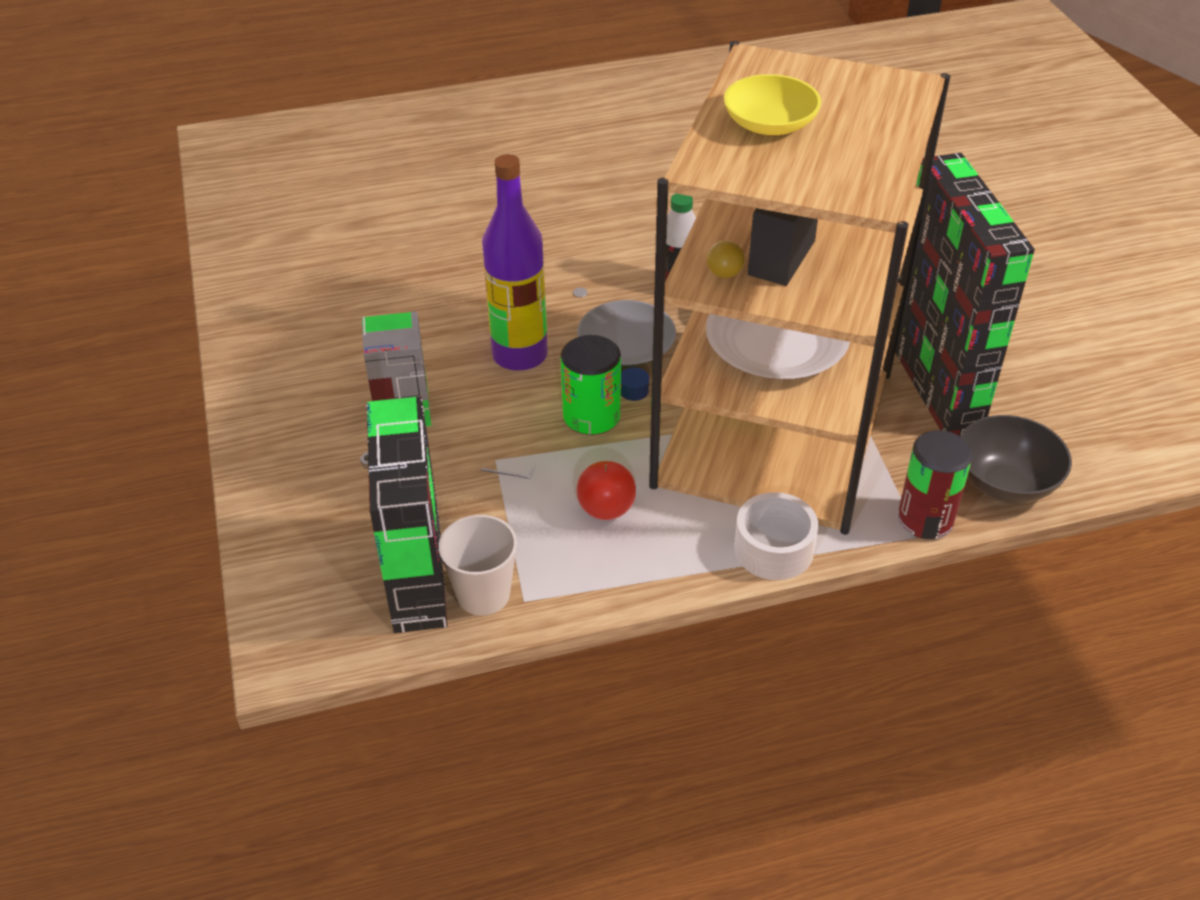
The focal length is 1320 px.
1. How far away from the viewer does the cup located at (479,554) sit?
1.5 m.
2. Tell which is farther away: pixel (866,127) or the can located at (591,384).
The can located at (591,384).
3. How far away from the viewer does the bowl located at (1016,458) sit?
1.6 m.
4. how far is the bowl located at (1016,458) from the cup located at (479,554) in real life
0.7 m.
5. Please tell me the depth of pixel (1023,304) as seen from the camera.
1.8 m.
